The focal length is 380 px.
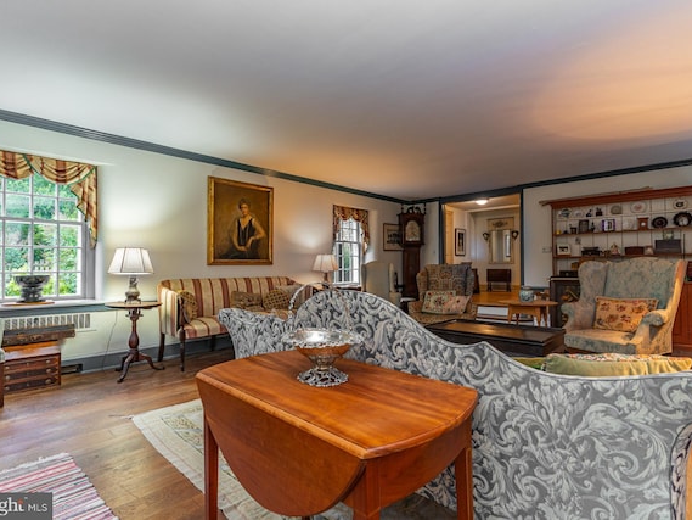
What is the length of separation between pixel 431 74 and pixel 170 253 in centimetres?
332

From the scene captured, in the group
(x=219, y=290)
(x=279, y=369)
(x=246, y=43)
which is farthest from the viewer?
(x=219, y=290)

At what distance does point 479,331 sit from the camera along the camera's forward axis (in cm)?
275

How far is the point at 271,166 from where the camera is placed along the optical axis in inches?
199

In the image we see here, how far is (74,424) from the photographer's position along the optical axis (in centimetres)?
250

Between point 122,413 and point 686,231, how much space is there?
6488 mm

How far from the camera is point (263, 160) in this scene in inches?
188

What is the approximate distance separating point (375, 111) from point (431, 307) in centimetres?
249

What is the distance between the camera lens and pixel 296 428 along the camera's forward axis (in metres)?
0.93

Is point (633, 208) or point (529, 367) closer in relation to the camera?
point (529, 367)

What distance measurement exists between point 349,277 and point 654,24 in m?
5.20

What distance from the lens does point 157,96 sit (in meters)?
2.97

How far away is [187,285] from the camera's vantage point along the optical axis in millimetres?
4256

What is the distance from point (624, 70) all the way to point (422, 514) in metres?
2.92

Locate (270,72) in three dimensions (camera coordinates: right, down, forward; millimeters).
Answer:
(-505, -1261, 2580)

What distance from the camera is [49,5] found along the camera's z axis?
1935mm

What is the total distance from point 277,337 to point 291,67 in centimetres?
177

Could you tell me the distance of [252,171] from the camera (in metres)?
5.06

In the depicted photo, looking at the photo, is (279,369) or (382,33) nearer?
(279,369)

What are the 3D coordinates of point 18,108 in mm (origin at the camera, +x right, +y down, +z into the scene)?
(-2712, -1252, 3247)

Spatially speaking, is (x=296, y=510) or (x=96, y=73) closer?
(x=296, y=510)

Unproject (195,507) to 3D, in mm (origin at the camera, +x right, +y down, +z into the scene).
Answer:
(-647, 1063, 1660)

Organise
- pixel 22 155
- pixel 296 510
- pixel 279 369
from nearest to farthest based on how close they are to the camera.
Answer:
1. pixel 296 510
2. pixel 279 369
3. pixel 22 155
